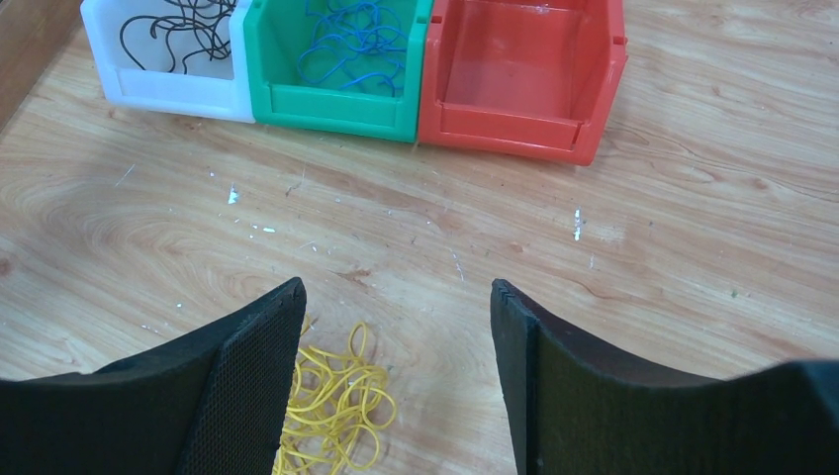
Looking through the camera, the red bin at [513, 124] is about 28.2 centimetres away.
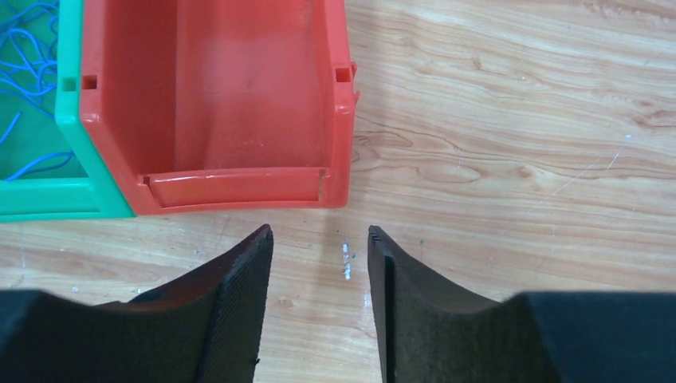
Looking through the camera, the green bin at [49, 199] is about 18.1 centimetres away.
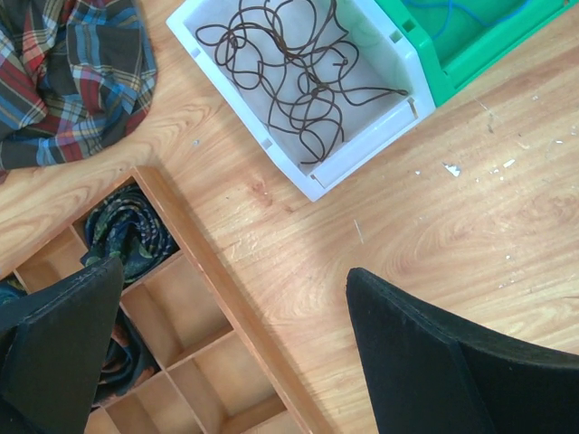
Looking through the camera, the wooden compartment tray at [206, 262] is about 36.1 centimetres away.
